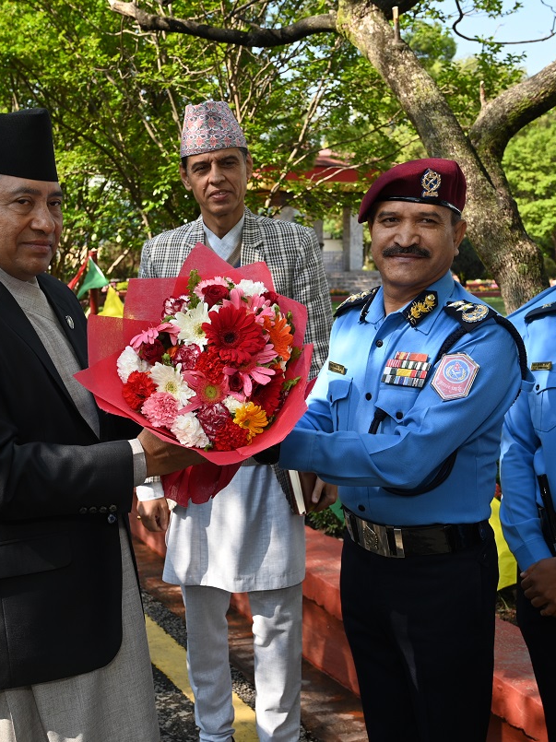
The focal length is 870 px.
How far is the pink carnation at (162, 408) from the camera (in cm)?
213.1
